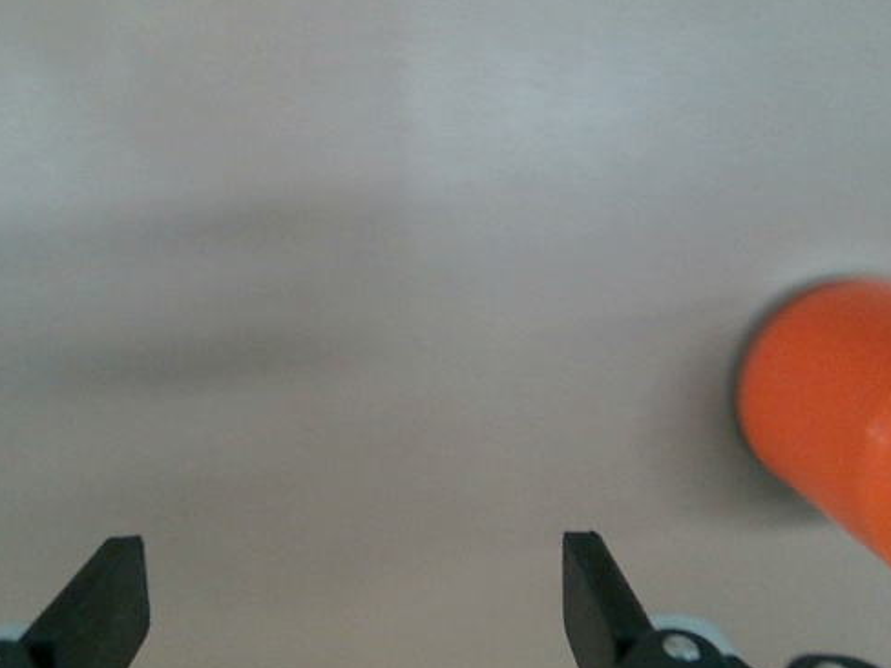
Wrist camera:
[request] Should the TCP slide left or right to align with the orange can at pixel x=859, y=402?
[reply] Right.
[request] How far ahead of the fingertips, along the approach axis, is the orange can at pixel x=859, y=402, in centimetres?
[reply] Approx. 27 centimetres.
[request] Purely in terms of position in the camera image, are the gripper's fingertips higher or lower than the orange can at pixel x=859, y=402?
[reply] Lower.
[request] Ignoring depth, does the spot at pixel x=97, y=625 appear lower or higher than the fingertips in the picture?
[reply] Lower.
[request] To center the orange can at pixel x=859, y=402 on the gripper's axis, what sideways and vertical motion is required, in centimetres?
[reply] 30 centimetres right; 4 centimetres down.
